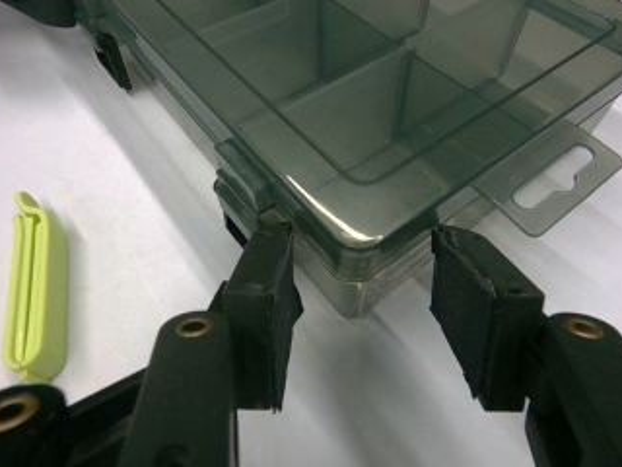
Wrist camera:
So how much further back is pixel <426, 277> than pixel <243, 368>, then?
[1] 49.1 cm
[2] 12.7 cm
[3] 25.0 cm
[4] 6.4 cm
[4] 6.4 cm
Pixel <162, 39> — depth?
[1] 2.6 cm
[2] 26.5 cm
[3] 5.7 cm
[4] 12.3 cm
[4] 12.3 cm
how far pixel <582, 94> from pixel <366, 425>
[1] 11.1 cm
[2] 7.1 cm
[1] 11.1 cm
